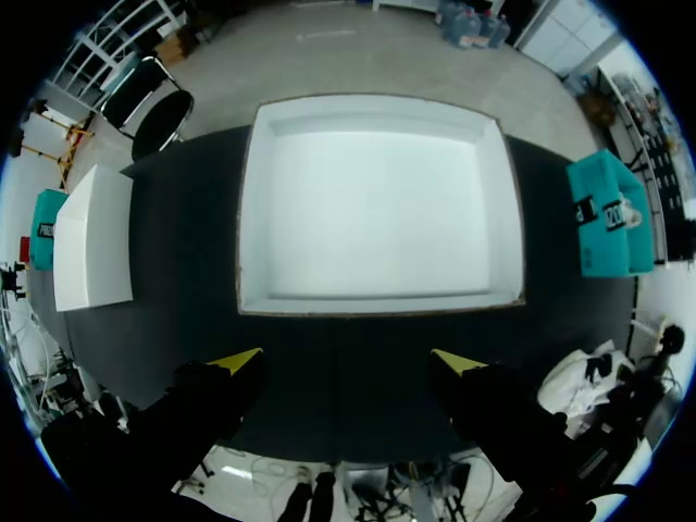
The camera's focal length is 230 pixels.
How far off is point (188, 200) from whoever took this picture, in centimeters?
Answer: 35.0 centimeters
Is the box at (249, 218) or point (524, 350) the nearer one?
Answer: The box at (249, 218)
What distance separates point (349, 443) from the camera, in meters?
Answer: 0.346 meters
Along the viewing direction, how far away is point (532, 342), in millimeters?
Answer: 345 millimeters
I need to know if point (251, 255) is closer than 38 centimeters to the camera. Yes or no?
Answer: Yes
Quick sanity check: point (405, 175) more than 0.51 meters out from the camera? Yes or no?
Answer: No
